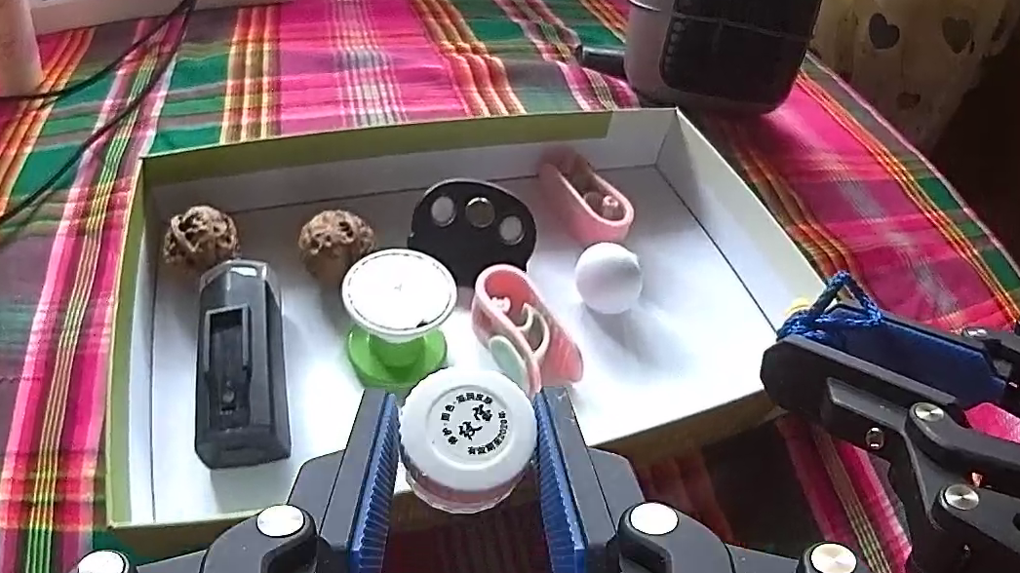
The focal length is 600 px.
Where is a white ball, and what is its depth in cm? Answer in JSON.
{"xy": [608, 277], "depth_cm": 21.0}
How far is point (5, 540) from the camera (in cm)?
13.1
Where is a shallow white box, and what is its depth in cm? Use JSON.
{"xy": [736, 213], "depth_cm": 24.1}
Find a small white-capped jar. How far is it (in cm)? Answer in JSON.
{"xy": [463, 437], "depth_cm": 10.9}
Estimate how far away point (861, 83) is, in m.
0.675
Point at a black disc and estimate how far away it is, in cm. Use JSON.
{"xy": [473, 223], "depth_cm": 21.6}
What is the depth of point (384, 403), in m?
0.112
